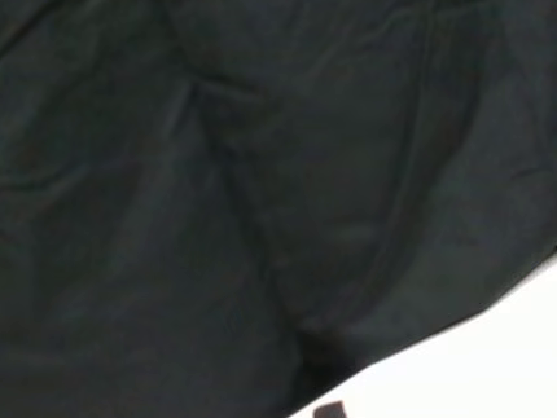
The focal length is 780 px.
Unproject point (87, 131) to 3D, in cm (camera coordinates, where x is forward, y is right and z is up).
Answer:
(36.1, -8.7, 3.5)

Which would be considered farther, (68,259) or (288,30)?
(288,30)

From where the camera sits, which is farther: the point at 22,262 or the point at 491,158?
the point at 491,158

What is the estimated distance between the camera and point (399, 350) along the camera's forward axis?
45.2 centimetres

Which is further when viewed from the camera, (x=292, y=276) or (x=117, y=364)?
(x=292, y=276)

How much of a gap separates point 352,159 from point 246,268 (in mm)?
83

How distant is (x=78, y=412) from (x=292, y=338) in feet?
0.422

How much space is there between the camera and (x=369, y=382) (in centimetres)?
43.3

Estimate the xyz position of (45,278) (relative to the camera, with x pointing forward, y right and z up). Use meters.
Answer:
(0.356, -0.104, -0.032)

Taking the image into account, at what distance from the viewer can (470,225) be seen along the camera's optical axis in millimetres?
453

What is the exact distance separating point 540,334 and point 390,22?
185mm

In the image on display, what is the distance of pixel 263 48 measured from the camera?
15.68 inches

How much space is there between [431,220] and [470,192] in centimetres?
2.9

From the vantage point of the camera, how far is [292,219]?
16.78 inches

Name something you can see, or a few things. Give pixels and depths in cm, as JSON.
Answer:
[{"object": "dark curtain", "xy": [214, 114], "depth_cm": 40.2}]

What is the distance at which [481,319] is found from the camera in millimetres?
453

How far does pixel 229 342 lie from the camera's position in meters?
0.416

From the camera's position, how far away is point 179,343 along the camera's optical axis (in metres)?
0.398
